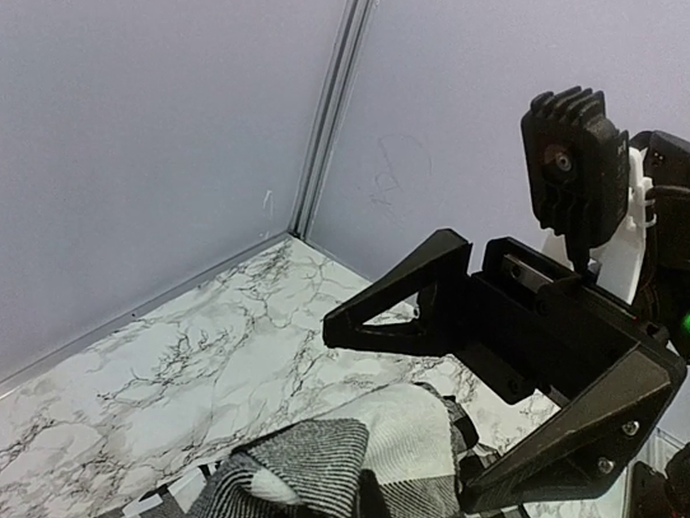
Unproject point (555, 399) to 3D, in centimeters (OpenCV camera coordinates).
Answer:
(9.7, 6.4, 17.4)

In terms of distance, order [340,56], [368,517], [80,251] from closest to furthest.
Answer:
[368,517], [80,251], [340,56]

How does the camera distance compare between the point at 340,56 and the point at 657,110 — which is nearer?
the point at 657,110

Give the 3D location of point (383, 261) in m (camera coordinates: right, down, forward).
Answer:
(0.072, 0.005, 0.792)

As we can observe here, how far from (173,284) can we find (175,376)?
17.4cm

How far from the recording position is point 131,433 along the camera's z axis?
396 mm

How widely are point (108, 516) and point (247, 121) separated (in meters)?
0.511

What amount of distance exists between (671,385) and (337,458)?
0.372ft

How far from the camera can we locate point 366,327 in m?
0.187

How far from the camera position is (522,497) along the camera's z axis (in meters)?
0.122

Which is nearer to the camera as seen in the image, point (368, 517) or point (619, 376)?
point (368, 517)

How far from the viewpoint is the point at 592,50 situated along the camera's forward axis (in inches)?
18.98

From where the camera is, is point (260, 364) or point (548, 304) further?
point (260, 364)

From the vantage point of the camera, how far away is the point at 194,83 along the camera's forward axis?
46.1cm

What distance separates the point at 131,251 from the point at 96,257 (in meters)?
0.055

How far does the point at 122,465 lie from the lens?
0.362 m

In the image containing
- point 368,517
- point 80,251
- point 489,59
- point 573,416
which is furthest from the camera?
point 489,59

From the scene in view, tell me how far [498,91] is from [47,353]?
711 millimetres

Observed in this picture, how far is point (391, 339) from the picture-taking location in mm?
196

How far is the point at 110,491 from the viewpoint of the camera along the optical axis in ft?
1.095

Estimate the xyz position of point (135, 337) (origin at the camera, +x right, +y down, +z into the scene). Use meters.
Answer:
(-0.270, 0.101, 0.503)

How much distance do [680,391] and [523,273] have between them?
65.4cm

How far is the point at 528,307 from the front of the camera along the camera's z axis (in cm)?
18.3
